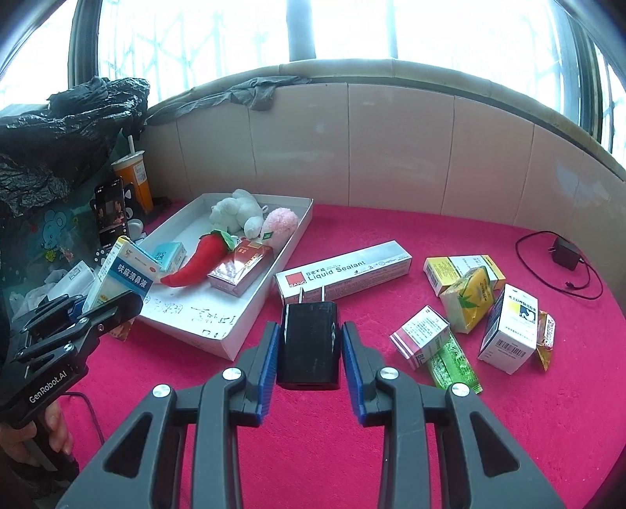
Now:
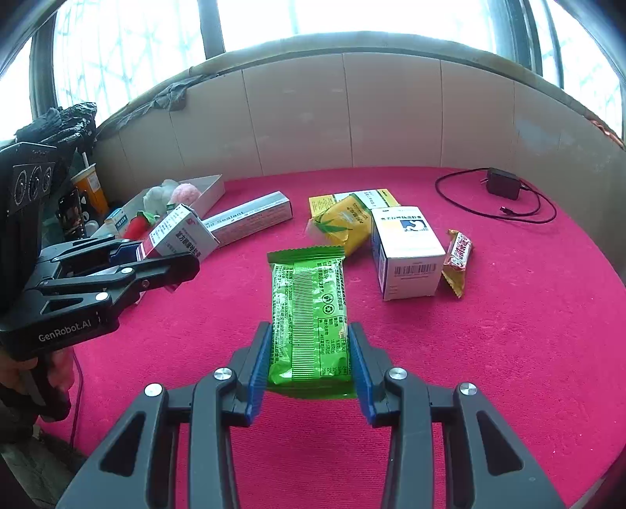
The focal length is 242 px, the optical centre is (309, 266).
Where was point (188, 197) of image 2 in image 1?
[290, 227]
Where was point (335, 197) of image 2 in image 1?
[451, 260]
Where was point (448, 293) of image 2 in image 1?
[538, 366]
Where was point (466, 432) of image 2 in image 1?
on the gripper
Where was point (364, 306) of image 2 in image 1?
[491, 381]
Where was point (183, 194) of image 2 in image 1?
[285, 222]
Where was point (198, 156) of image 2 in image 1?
[276, 168]
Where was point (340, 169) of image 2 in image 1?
[429, 213]
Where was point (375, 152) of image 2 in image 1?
[464, 202]
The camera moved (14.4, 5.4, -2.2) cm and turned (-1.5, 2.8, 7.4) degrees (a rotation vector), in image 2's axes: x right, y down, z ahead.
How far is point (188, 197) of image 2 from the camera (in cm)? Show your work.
Same point in image 1: (290, 227)
Lens distortion: too large to triangulate
Estimated depth ≈ 33.9 cm
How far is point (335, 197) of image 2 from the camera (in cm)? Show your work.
Same point in image 1: (451, 260)
Lens distortion: too large to triangulate
Estimated depth ≈ 32.8 cm
